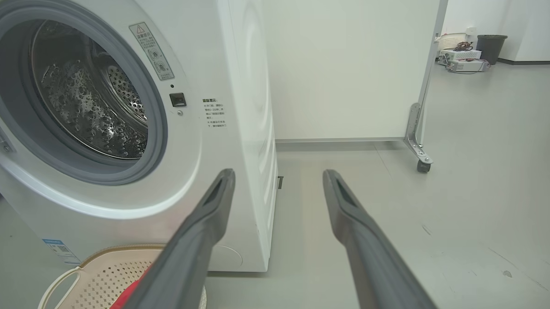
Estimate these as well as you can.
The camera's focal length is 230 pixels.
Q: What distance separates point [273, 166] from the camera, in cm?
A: It's 73.9cm away.
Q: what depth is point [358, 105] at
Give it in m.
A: The depth is 0.922m.
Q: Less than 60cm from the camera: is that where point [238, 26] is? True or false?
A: True
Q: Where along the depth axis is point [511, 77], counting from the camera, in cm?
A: About 199.1cm from the camera.
